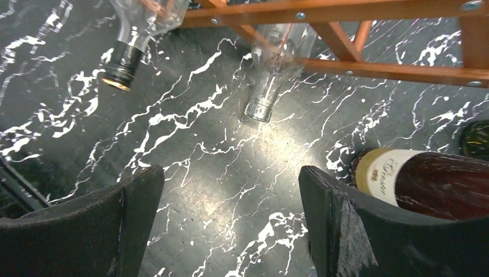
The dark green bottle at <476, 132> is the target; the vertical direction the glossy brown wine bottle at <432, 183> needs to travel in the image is up.
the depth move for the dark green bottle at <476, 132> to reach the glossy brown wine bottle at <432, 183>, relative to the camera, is closer
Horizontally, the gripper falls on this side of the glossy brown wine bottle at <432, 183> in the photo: left
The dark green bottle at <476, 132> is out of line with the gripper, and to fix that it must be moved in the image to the left.
